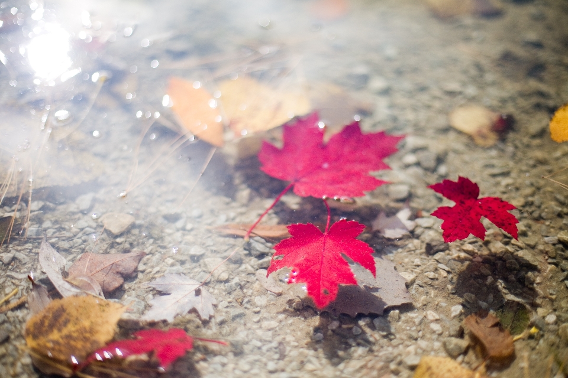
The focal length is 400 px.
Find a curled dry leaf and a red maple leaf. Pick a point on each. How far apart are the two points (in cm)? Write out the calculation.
Curled dry leaf: pixel (260, 104), depth ≈ 31.5 cm
Red maple leaf: pixel (326, 160), depth ≈ 25.8 cm
Difference across the image ≈ 6.6 cm
Depth difference = 31.5 - 25.8 = 5.7 cm
Total distance = √(difference across the image² + depth difference²) = √(6.6² + 5.7²) = 8.7 cm
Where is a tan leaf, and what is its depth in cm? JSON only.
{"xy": [73, 328], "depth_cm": 19.9}
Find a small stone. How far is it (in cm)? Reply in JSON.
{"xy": [117, 222], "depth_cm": 25.0}
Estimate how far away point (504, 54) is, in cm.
35.8
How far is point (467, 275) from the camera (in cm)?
22.9
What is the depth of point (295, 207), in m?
0.26
